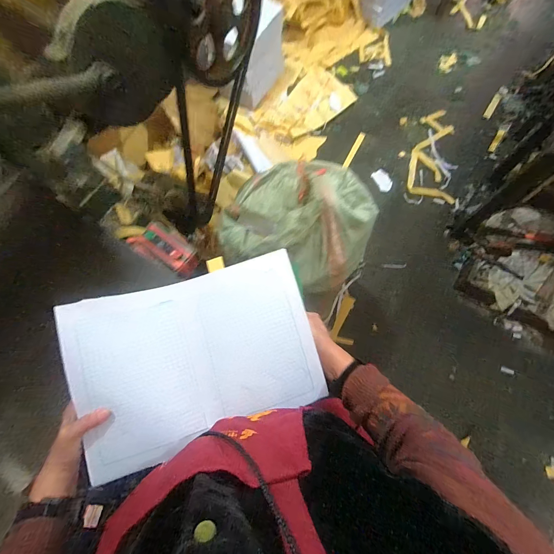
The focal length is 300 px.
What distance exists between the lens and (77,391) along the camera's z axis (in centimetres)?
42.1

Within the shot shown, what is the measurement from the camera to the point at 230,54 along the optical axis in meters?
0.968

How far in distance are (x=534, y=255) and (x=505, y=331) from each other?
36.2 centimetres

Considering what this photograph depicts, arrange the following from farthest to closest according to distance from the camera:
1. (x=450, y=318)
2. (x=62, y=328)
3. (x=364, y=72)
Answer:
(x=364, y=72), (x=450, y=318), (x=62, y=328)

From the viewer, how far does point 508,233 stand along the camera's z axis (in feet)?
4.349

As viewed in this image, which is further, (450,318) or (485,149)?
(485,149)

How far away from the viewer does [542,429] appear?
1.296 meters

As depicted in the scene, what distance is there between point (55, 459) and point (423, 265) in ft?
5.317

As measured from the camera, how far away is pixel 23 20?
0.669 metres

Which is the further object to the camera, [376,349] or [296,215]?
[376,349]

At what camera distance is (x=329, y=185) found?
3.088 ft

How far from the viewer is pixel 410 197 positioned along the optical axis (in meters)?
1.617

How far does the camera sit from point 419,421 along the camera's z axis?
0.391 metres

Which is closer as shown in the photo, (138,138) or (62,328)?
(62,328)

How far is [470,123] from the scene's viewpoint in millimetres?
1900

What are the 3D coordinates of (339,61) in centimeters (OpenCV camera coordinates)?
(42.4, -146.7, 201.7)

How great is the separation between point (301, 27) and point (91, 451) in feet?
8.053

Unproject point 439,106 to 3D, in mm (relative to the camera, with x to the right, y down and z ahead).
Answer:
(1014, -1061, 1850)

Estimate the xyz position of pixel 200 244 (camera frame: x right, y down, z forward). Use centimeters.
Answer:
(-39.5, -16.5, 152.1)

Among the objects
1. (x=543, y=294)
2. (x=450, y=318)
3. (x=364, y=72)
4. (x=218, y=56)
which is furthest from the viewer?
(x=364, y=72)

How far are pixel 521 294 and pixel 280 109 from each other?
5.257 feet

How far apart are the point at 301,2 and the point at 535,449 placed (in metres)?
2.782

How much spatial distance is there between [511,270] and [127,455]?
1.586 meters
